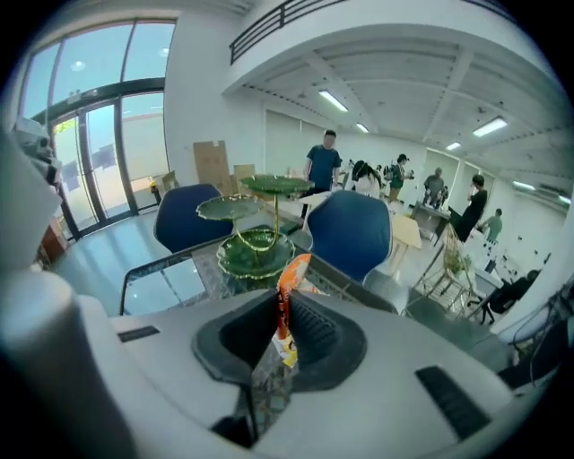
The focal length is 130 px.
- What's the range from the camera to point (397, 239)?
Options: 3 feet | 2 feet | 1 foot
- 3 feet
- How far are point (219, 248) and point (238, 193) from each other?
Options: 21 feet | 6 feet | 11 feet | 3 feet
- 11 feet
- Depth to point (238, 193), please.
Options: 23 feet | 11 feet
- 11 feet
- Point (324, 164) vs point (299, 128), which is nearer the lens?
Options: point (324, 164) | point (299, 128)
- point (324, 164)
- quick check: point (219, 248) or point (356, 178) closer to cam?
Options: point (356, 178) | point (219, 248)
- point (219, 248)
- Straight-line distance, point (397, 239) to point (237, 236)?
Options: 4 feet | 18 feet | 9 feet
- 4 feet
